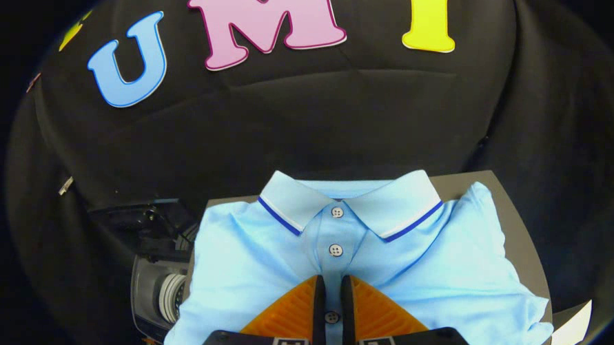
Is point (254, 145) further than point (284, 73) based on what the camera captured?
Yes

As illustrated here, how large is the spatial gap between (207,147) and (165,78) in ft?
0.927

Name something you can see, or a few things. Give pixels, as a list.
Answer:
- grey board (512, 213)
- white sheet (570, 330)
- light blue polo shirt (439, 257)

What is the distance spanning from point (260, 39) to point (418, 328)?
608mm

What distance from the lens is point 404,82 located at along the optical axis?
0.510 m

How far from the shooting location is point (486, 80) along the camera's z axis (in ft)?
1.537

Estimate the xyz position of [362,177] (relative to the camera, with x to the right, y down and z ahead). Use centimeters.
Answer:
(17.9, 1.7, 72.1)

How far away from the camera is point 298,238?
19.2 centimetres

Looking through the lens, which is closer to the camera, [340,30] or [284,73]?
[340,30]

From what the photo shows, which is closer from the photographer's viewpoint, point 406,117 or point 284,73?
point 284,73

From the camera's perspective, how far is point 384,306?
9.4cm

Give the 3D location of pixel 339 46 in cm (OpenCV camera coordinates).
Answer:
(6.5, -34.9, 45.8)

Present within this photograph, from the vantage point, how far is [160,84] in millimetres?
488

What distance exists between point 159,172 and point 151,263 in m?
0.366

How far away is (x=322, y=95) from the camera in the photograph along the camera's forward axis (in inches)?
21.50

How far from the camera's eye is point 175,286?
0.541 m

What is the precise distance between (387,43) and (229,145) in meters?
0.534

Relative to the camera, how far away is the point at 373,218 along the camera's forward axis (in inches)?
7.24
